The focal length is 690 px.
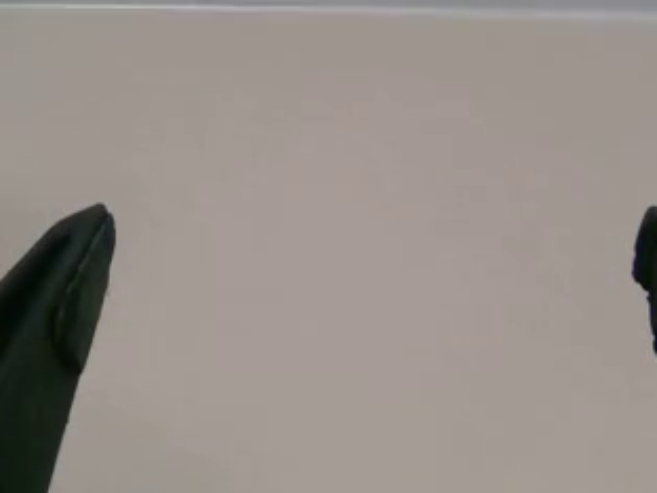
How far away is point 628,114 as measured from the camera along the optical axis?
0.489m

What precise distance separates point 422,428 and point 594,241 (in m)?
0.164

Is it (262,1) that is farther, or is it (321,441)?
(262,1)

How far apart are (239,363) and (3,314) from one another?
0.847ft

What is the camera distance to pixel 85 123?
49.2 centimetres

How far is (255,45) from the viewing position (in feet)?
1.855

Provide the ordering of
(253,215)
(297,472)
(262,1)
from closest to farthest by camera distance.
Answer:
1. (297,472)
2. (253,215)
3. (262,1)

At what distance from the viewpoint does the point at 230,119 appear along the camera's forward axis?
1.606 ft

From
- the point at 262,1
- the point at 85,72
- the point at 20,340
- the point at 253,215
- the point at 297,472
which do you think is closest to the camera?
the point at 20,340

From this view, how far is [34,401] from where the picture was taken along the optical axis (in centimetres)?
8.9

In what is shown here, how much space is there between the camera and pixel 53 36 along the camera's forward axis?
0.584 metres

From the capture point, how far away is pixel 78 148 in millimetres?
470

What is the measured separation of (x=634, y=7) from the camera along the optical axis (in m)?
0.713

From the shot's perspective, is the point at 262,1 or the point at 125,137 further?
the point at 262,1

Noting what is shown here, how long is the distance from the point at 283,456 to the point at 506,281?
15.8 cm

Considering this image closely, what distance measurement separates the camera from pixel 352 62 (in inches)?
21.43

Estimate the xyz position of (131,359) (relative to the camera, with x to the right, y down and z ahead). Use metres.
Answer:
(-0.099, 0.057, 0.348)

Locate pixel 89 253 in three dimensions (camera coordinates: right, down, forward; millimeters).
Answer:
(-38, 1, 109)

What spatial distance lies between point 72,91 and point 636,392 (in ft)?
1.431

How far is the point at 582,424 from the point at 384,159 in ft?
0.696

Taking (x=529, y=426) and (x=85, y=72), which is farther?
(x=85, y=72)

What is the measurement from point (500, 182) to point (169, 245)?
0.209 m

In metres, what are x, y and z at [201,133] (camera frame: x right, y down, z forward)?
(-0.089, -0.078, 0.478)
